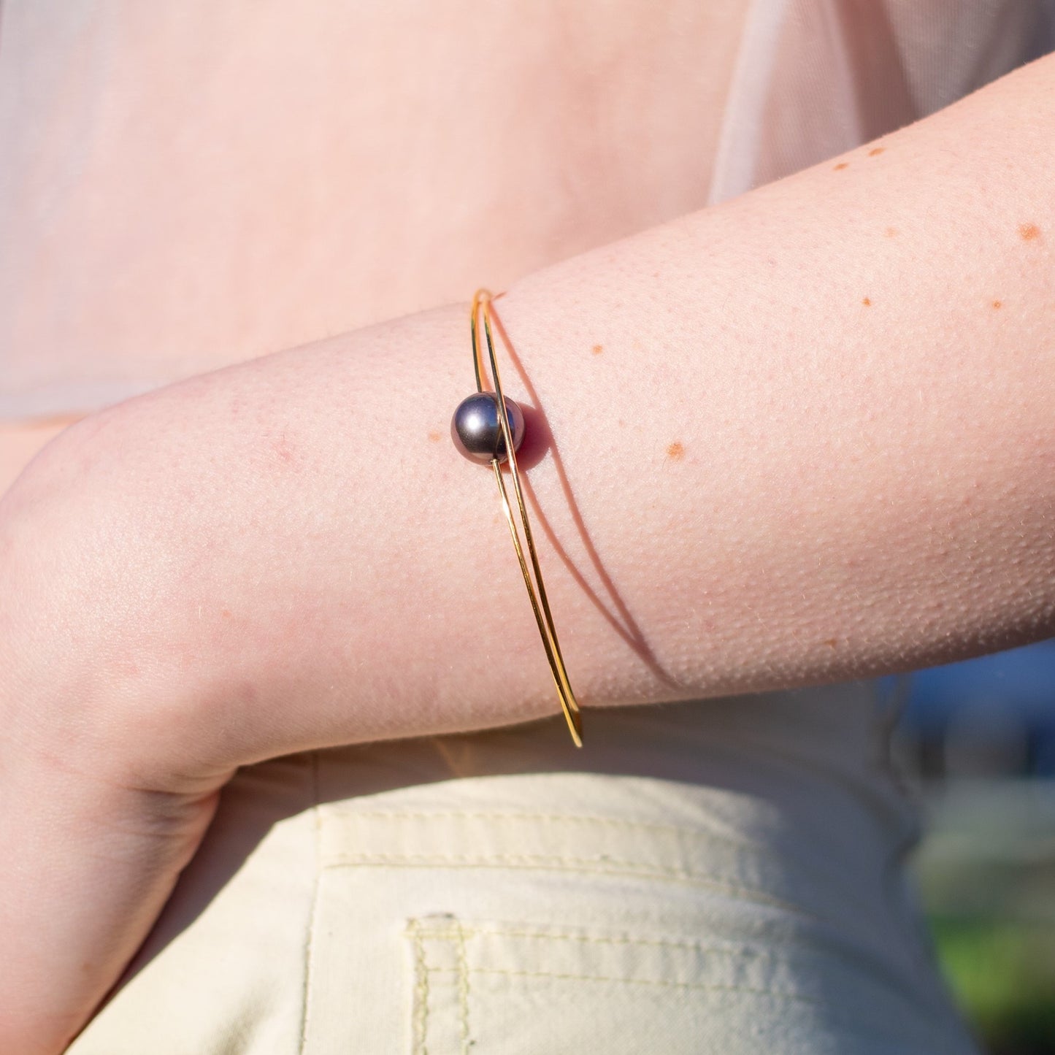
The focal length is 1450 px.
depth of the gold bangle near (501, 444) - 203mm
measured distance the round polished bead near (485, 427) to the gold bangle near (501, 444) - 3mm
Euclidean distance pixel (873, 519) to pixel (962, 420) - 18mm
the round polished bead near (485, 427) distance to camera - 203mm
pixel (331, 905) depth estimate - 218mm
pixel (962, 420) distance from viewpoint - 194mm
